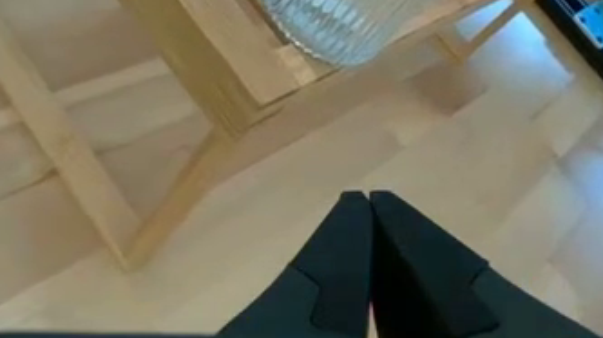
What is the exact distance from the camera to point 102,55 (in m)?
0.36

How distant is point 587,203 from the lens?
0.55 m

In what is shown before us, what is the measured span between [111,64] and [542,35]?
1.660 feet

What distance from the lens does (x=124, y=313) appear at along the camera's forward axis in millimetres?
300

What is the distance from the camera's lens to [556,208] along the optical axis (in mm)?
521

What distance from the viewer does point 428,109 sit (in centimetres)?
49.7

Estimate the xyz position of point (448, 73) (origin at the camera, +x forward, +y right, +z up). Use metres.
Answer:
(0.537, 0.136, 0.089)

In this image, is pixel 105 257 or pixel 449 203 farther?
pixel 449 203

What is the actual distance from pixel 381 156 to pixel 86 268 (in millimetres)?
228

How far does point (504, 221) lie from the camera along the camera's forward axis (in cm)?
47.7

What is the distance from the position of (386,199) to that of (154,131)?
0.903 ft

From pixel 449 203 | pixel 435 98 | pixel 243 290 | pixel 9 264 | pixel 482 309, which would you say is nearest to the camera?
pixel 482 309

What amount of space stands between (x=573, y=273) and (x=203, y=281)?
0.32 m

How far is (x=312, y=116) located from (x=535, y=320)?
369 mm

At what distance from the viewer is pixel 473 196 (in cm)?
47.4

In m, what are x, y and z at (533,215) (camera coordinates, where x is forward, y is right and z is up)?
(0.498, 0.196, -0.039)

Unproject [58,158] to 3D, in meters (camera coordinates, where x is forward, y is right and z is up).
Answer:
(0.319, -0.131, 0.006)

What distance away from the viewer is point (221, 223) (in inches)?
13.80

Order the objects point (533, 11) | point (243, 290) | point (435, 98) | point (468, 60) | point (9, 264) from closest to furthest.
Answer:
1. point (9, 264)
2. point (243, 290)
3. point (435, 98)
4. point (468, 60)
5. point (533, 11)

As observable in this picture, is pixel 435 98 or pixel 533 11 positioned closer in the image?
pixel 435 98

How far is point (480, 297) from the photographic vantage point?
6.7cm

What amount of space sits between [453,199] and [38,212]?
0.30 metres

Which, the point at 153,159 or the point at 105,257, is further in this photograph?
the point at 153,159
